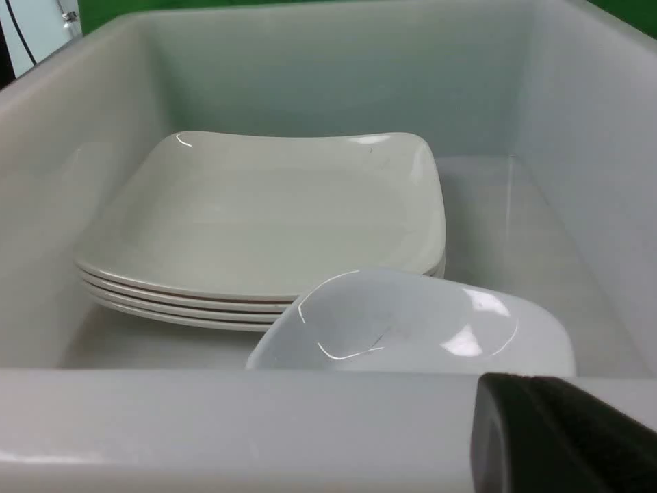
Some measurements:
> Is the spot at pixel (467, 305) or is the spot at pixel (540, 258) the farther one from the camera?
The spot at pixel (540, 258)
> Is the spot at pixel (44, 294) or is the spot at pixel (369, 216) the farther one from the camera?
The spot at pixel (369, 216)
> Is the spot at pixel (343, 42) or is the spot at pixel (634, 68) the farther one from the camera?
The spot at pixel (343, 42)
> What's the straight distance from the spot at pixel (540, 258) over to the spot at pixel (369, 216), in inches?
Around 5 inches
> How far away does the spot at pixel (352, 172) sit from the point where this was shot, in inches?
Around 20 inches
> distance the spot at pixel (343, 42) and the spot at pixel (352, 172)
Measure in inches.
Around 5 inches
